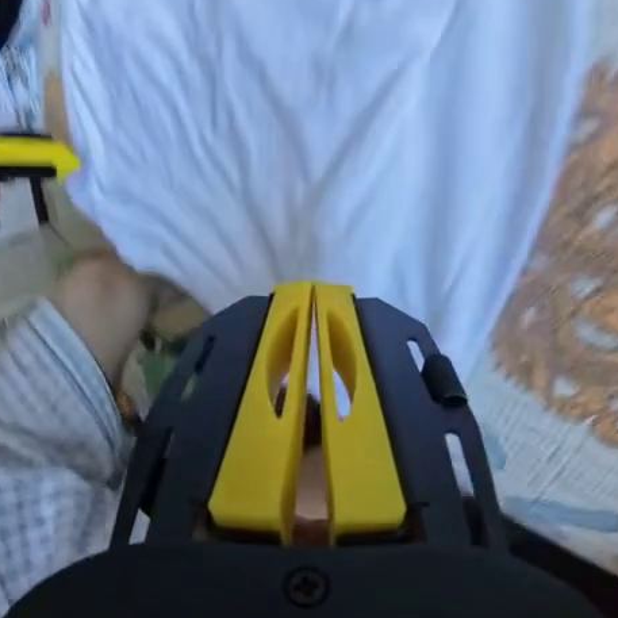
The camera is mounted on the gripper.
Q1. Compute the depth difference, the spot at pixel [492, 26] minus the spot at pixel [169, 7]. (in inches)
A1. -3.6 inches.

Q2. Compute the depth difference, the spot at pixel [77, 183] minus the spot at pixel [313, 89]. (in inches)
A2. 9.2 inches.

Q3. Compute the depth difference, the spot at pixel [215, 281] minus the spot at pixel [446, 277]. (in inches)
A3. 4.9 inches.

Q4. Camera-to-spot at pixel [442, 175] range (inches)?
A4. 5.4 inches.

